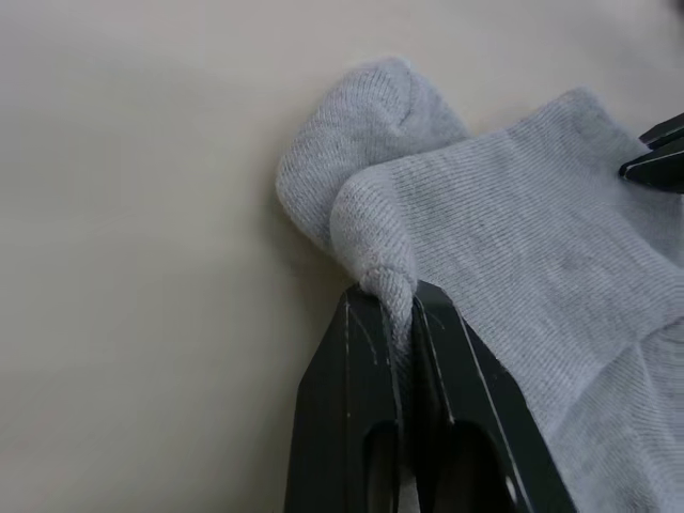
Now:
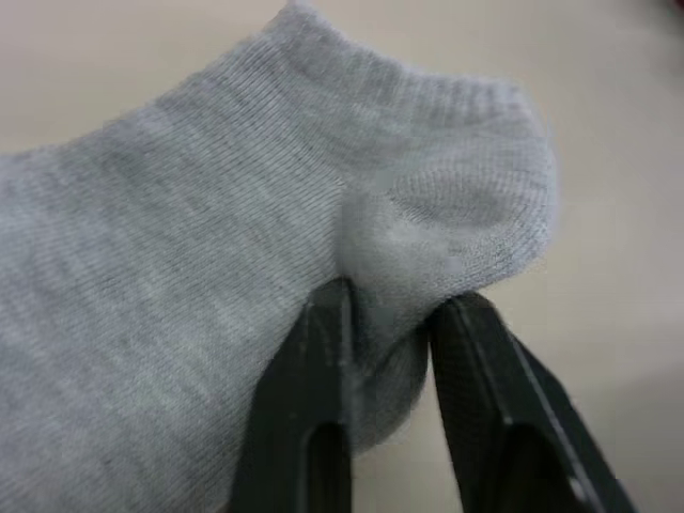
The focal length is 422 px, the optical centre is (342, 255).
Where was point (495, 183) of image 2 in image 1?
out of view
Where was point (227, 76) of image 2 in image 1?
[543, 126]
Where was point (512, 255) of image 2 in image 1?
out of view
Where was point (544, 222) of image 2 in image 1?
out of view
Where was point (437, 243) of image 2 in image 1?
out of view
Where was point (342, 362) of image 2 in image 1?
on the gripper
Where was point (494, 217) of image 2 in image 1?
out of view
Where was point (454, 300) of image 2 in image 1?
on the gripper
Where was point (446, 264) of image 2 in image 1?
out of view
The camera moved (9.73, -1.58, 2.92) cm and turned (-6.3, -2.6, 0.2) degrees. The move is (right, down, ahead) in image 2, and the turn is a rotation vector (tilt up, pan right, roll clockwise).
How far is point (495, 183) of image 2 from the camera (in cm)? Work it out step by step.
In image 1: out of view, so can't triangulate
Depth by eye ≈ 9.0 cm
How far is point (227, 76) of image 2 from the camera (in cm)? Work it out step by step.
In image 1: (543, 126)
Lens distortion: small
With the camera's turn undone = (543, 126) rotated by (6.3, 2.6, -0.2) degrees = (576, 69)
Parallax in x = 576 - 227 = 349 px
Pixels from centre = 576 - 342 = 234 px
Depth = (focal length × move right - pixels from centre × move ahead) / parallax = (422 × 9.73 - 234 × 2.92) / 349 = (4106.06 - 683.28) / 349 = 3422.78 / 349 = 9.8 cm
